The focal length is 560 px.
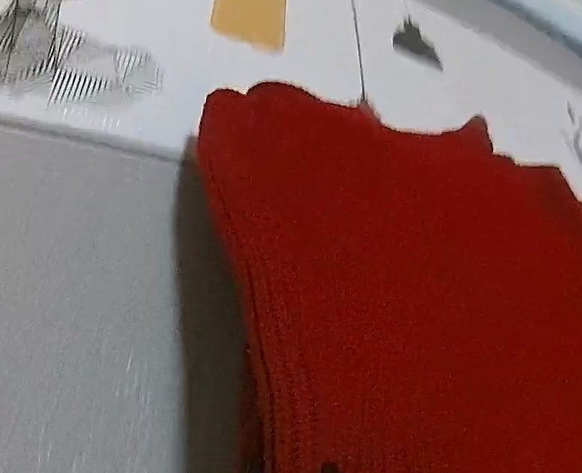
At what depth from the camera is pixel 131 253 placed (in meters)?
0.282

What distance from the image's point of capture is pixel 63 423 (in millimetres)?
225

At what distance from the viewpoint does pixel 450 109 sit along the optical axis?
48.5 centimetres

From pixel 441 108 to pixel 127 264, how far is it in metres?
0.321

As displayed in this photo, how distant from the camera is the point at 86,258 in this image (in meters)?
0.270

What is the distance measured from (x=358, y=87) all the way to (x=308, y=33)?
0.209 feet

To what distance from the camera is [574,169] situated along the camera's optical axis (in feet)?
1.808

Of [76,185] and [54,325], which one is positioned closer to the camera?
[54,325]

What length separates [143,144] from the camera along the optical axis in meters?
0.320

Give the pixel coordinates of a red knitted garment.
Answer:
(461, 327)

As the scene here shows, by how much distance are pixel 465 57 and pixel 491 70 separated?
3.8 centimetres

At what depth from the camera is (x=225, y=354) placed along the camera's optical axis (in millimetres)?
277

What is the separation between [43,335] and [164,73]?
194 mm

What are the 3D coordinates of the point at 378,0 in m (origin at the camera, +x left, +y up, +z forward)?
(-0.087, 0.246, 0.535)

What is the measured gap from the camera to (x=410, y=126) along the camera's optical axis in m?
0.441

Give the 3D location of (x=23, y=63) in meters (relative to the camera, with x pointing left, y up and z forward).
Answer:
(0.165, 0.115, 0.312)

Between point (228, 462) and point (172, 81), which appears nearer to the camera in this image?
point (228, 462)

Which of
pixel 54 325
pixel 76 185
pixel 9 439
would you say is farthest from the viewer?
pixel 76 185
